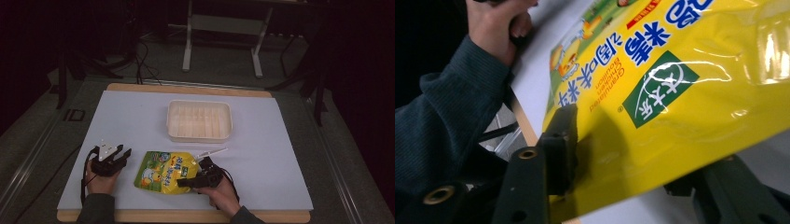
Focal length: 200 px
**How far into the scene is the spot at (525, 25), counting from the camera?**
approximately 27.7 centimeters

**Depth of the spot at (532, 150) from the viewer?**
approximately 7.3 centimeters

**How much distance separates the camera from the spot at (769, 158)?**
approximately 8.3 centimeters

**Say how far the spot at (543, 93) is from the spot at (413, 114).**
approximately 18.7 centimeters

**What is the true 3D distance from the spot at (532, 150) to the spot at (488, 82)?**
approximately 22.8 centimeters

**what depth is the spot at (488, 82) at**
approximately 26.4 centimeters

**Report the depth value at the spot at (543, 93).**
approximately 23.5 centimeters

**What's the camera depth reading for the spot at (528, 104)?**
approximately 24.6 centimeters

